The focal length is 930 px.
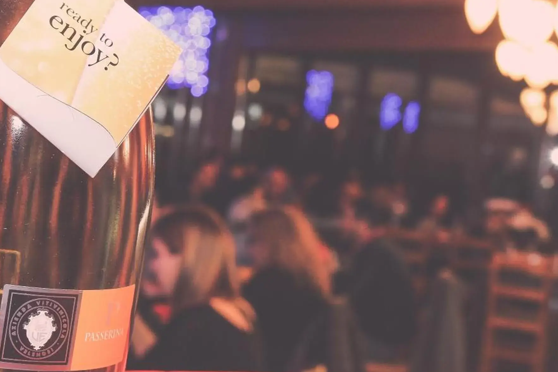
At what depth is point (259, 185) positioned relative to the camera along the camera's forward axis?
7458mm

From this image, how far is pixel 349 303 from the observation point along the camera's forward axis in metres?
4.25

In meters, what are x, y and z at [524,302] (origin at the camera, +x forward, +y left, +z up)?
(6.40, -1.65, -0.79)

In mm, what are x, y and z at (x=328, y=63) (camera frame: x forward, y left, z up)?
(12825, -676, 1696)

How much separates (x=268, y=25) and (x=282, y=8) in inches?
111

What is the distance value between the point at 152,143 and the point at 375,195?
350 inches

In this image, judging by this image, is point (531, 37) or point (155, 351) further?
point (531, 37)

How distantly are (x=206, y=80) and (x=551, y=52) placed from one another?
198 inches

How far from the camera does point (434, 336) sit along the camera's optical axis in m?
4.23

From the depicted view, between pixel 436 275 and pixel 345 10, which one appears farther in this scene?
pixel 345 10

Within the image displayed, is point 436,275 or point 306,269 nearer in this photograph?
point 306,269

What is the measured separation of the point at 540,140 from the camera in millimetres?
12310

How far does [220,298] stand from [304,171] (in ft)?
31.7

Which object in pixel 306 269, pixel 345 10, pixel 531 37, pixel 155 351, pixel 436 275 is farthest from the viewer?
pixel 345 10

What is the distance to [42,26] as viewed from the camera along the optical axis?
1.31ft

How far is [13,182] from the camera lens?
445mm

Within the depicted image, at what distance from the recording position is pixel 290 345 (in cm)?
377

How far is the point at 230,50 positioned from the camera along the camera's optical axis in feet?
35.4

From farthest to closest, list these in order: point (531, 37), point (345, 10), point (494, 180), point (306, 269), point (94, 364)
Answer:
point (494, 180), point (345, 10), point (531, 37), point (306, 269), point (94, 364)

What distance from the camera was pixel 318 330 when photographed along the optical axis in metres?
3.57

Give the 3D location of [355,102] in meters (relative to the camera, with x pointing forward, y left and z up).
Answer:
(12.82, -1.05, 1.14)

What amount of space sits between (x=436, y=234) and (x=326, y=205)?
2.17 meters

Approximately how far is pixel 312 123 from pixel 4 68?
40.6ft
